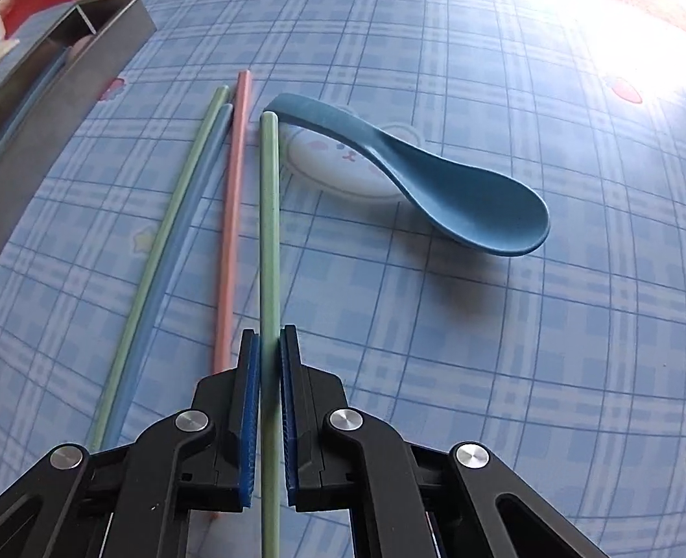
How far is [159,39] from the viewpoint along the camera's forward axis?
242mm

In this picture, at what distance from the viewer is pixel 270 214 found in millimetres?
135

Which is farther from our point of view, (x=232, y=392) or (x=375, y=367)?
(x=375, y=367)

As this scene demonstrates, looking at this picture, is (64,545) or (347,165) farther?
(347,165)

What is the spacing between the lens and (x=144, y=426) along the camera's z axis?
140 mm

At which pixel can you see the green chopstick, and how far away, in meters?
(270,231), 0.134 meters

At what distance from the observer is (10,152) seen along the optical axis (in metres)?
0.163

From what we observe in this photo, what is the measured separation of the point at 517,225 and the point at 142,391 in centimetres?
16.3

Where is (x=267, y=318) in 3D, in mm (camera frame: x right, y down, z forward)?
(-24, 13, 125)

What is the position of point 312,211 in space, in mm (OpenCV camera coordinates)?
(-13, -29, 171)

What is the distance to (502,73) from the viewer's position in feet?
0.639

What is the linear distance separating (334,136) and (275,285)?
0.078 m

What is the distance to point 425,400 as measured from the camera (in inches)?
5.47

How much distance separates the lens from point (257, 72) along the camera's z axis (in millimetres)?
211

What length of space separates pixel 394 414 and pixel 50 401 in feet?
0.506

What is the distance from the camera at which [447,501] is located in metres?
0.069

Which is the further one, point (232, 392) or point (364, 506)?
point (232, 392)

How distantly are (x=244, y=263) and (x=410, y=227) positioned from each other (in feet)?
0.234
